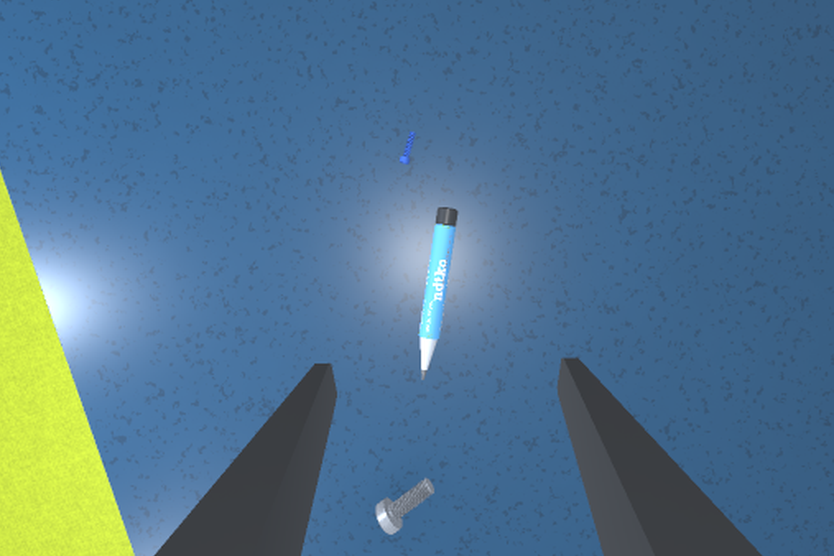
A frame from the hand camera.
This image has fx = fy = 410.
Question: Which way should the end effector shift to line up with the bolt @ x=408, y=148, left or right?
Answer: That's left.

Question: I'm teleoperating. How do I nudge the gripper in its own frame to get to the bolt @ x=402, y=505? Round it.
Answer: The fingertips need to go 1 inch to the left, 7 inches down and 3 inches forward.

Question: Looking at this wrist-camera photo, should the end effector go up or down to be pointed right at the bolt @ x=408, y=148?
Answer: In the picture, up.

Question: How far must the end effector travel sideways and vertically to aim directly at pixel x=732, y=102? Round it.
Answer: Go 7 inches to the right and 2 inches up.

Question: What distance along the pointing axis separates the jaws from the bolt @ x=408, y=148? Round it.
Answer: 7 inches along the approach axis.

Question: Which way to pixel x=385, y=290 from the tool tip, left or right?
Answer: Should be left.

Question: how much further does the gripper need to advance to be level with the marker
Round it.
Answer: The marker: 5 inches.

